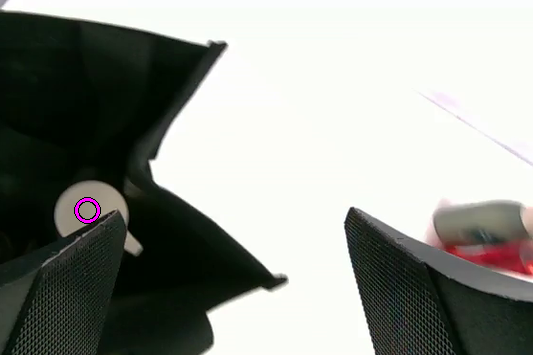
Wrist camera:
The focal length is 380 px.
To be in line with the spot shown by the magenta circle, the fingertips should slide 108 millimeters to the left.
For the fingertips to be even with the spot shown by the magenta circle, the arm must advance 70 millimeters.
